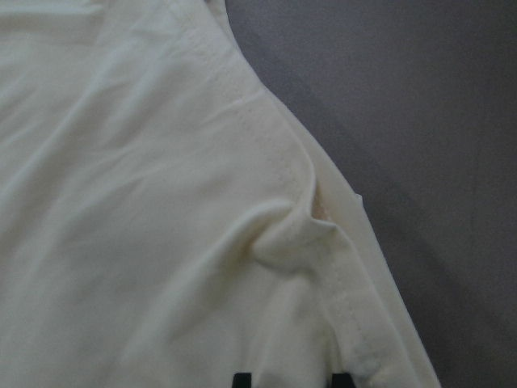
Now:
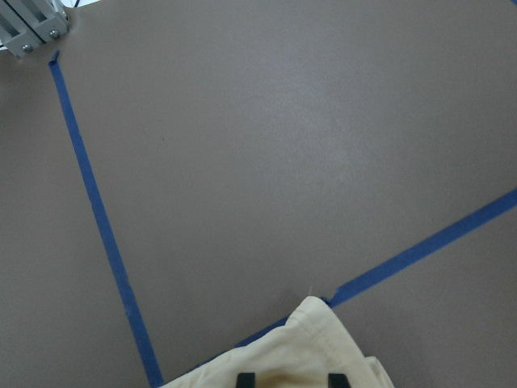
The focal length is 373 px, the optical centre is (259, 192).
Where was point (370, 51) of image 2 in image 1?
out of view
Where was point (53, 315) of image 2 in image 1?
out of view
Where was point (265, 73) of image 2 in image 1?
out of view
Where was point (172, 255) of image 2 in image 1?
out of view
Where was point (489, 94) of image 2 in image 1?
out of view
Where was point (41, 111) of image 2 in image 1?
out of view
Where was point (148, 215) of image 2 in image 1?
out of view
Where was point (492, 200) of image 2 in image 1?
out of view
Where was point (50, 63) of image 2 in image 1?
out of view
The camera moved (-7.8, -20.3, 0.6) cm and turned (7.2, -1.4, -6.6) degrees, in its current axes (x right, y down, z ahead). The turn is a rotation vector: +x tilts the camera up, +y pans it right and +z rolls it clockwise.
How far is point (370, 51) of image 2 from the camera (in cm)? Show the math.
Same point in image 1: out of view, so can't triangulate
Estimated depth ≈ 32.6 cm
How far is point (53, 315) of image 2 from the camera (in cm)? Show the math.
Same point in image 1: out of view, so can't triangulate
Estimated depth ≈ 28.7 cm
